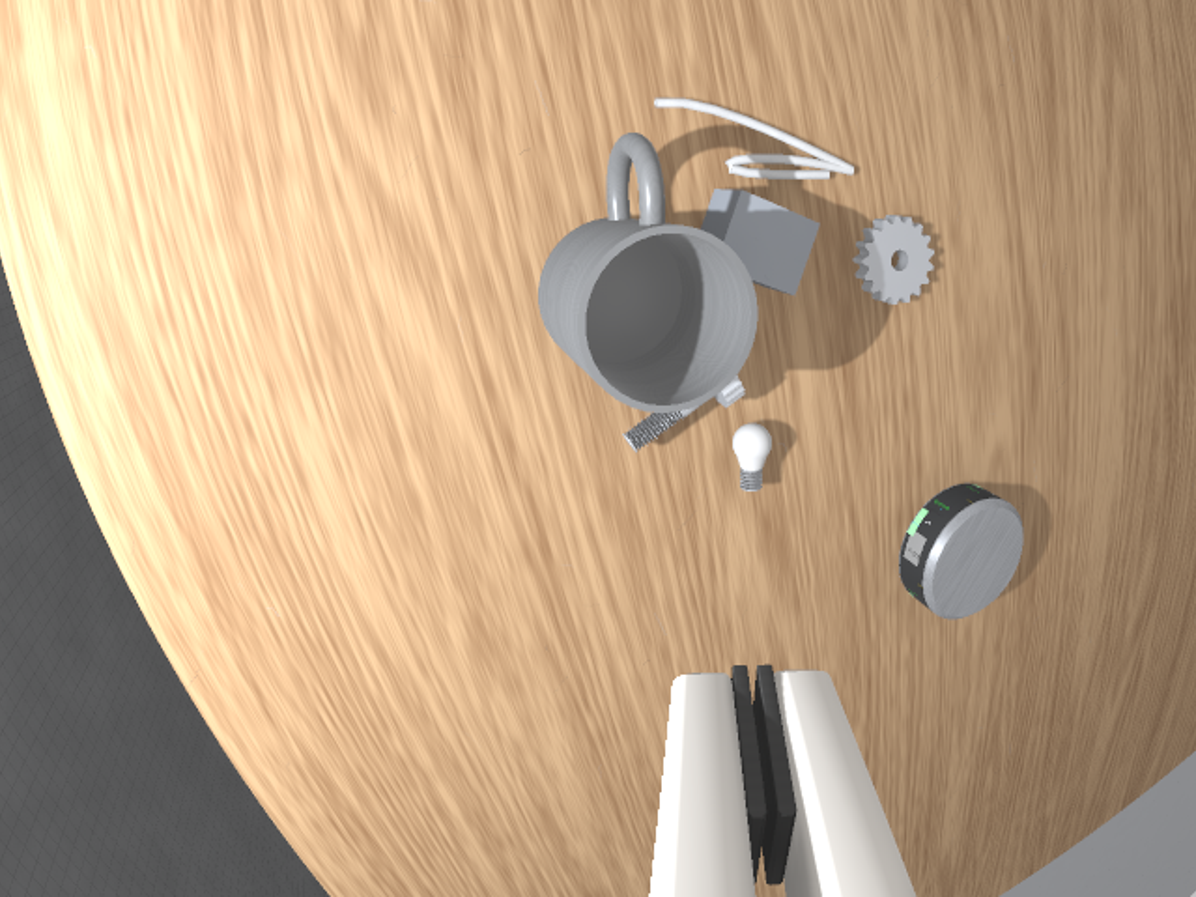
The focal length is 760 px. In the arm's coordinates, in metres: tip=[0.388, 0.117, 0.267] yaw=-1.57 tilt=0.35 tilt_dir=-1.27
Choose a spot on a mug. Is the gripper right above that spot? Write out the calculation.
Mug: at (649, 296)
Going straight down, the gripper lands at: (482, 321)
Error right in the picture ≈ 0.078 m
Error up in the picture ≈ 0.007 m
Picture right, in the arm's axes = (cos(yaw), sin(yaw)) = (cos(-1.57), sin(-1.57)) = (0.001, -1.000)
Picture up, in the arm's axes = (-sin(yaw), cos(yaw)) = (1.000, 0.001)
Move = error right × picture right + error up × picture up = 0.078 × (0.001, -1.000) + 0.007 × (1.000, 0.001) = (0.007, -0.078) m
Goal = tip + move = (0.388, 0.117) + (0.007, -0.078) = (0.395, 0.039) m
Distance to move = √(0.007² + (-0.078)²) = 0.078 m
Lined up (within 0.02 m)? 0.078 ≥ 0.02, so no
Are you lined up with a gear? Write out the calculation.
Gear: at (881, 255)
Going straight down, the gripper lands at: (482, 321)
Error right in the picture ≈ 0.206 m
Error up in the picture ≈ 0.025 m
Picture right, in the arm's axes = (cos(yaw), sin(yaw)) = (cos(-1.57), sin(-1.57)) = (0.001, -1.000)
Picture up, in the arm's axes = (-sin(yaw), cos(yaw)) = (1.000, 0.001)
Move = error right × picture right + error up × picture up = 0.206 × (0.001, -1.000) + 0.025 × (1.000, 0.001) = (0.025, -0.206) m
Goal = tip + move = (0.388, 0.117) + (0.025, -0.206) = (0.413, -0.089) m
Distance to move = √(0.025² + (-0.206)²) = 0.208 m
Lined up (within 0.02 m)? 0.208 ≥ 0.02, so no
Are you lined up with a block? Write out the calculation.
Block: at (763, 236)
Going straight down, the gripper lands at: (482, 321)
Error right in the picture ≈ 0.124 m
Error up in the picture ≈ 0.036 m
Picture right, in the arm's axes = (cos(yaw), sin(yaw)) = (cos(-1.57), sin(-1.57)) = (0.001, -1.000)
Picture up, in the arm's axes = (-sin(yaw), cos(yaw)) = (1.000, 0.001)
Move = error right × picture right + error up × picture up = 0.124 × (0.001, -1.000) + 0.036 × (1.000, 0.001) = (0.036, -0.124) m
Goal = tip + move = (0.388, 0.117) + (0.036, -0.124) = (0.424, -0.007) m
Distance to move = √(0.036² + (-0.124)²) = 0.129 m
Lined up (within 0.02 m)? 0.129 ≥ 0.02, so no
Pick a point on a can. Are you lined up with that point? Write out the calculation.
Can: at (961, 550)
Going straight down, the gripper lands at: (482, 321)
Error right in the picture ≈ 0.266 m
Error up in the picture ≈ -0.149 m
Picture right, in the arm's axes = (cos(yaw), sin(yaw)) = (cos(-1.57), sin(-1.57)) = (0.001, -1.000)
Picture up, in the arm's axes = (-sin(yaw), cos(yaw)) = (1.000, 0.001)
Move = error right × picture right + error up × picture up = 0.266 × (0.001, -1.000) + (-0.149) × (1.000, 0.001) = (-0.149, -0.266) m
Goal = tip + move = (0.388, 0.117) + (-0.149, -0.266) = (0.239, -0.149) m
Distance to move = √((-0.149)² + (-0.266)²) = 0.305 m
Lined up (within 0.02 m)? 0.305 ≥ 0.02, so no
